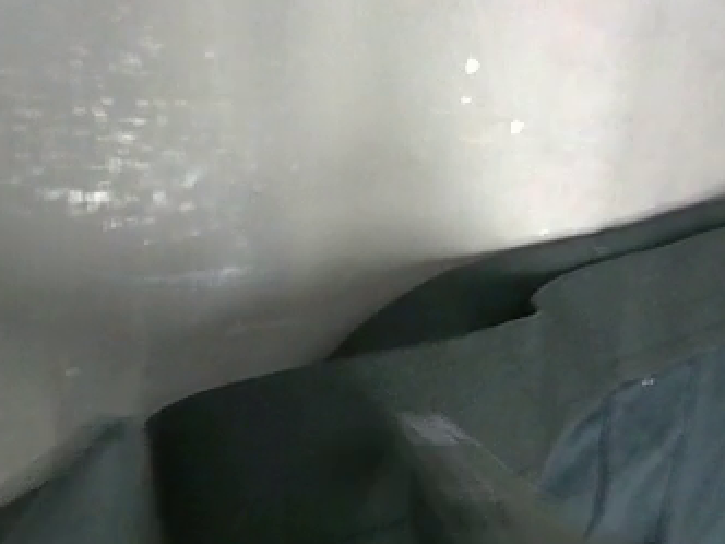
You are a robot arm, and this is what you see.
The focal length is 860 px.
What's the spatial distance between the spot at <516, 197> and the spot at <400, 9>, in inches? 2.3 inches
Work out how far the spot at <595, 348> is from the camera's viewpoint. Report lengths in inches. 9.2 inches
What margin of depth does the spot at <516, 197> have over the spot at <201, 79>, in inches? 2.4 inches
